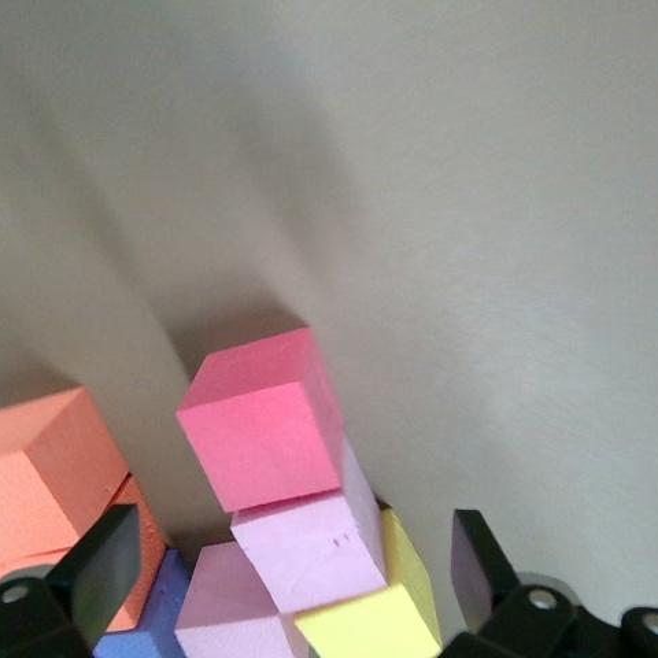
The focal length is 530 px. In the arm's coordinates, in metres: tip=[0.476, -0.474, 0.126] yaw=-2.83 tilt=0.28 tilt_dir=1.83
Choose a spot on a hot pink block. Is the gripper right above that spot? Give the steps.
Hot pink block: at (261, 418)
Where the gripper would land: (308, 425)
Error right in the image ≈ -0.020 m
Error up in the image ≈ 0.004 m
Image right, in the arm's axes = (cos(yaw), sin(yaw)) = (cos(-2.83), sin(-2.83)) = (-0.952, -0.307)
Image up, in the arm's axes = (-sin(yaw), cos(yaw)) = (0.307, -0.952)
Move = error right * image right + error up * image up = -0.020 * (-0.952, -0.307) + 0.004 * (0.307, -0.952) = (0.020, 0.002) m
New position = tip + move = (0.476, -0.474) + (0.020, 0.002) = (0.496, -0.472) m
Distance to move = sqrt(0.020^2 + 0.002^2) = 0.02010 m
Lined up (within 0.02 m)? 0.02010 >= 0.02, so no
